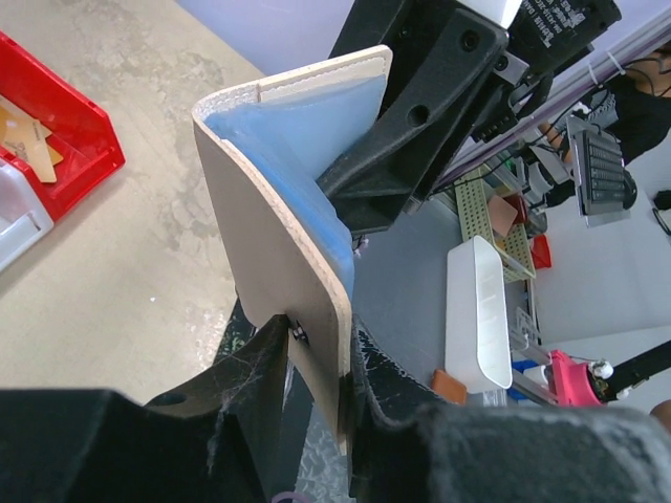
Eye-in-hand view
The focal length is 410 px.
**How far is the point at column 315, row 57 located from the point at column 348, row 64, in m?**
0.744

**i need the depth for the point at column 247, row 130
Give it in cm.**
13.0

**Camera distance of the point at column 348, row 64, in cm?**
13.8

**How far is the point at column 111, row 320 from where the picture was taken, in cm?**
44.3

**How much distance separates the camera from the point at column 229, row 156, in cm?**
11.8

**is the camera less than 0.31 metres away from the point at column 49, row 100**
No

